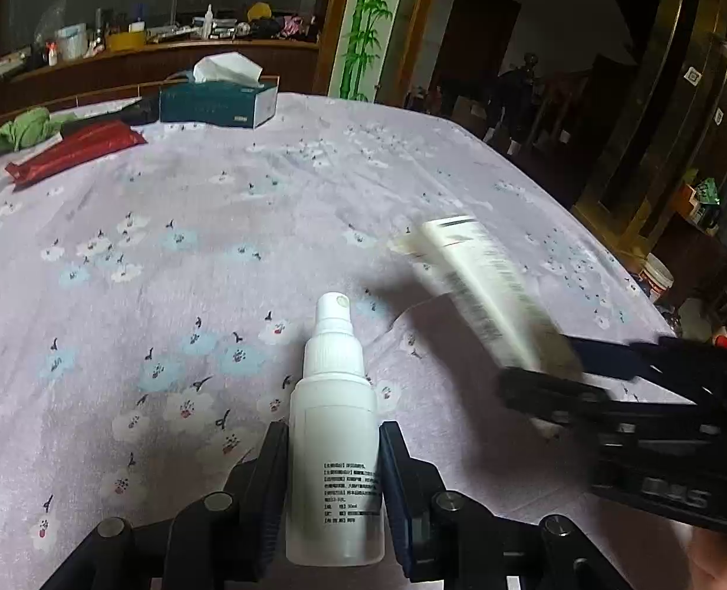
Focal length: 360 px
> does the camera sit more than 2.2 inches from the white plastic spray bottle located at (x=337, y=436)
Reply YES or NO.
YES
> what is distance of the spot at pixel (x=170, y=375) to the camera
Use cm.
14.7 centimetres
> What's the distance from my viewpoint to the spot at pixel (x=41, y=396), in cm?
11.6 centimetres
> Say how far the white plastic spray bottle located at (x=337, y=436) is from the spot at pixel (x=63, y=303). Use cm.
18.3 centimetres
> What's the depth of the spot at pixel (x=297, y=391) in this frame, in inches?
4.3 inches
